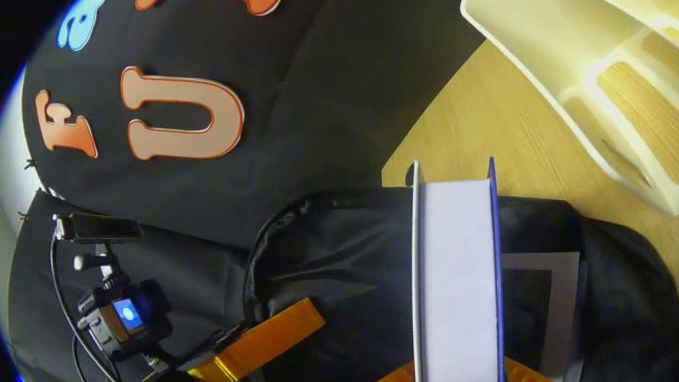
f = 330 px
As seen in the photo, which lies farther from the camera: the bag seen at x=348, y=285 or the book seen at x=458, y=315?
the bag
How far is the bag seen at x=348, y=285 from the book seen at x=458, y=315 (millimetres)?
113mm
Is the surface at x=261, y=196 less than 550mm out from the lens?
no
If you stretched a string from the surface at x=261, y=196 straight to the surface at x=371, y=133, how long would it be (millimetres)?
292mm
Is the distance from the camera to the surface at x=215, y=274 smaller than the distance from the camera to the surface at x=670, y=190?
no
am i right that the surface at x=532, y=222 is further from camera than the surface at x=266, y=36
no
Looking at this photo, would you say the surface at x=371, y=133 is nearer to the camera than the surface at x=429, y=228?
no
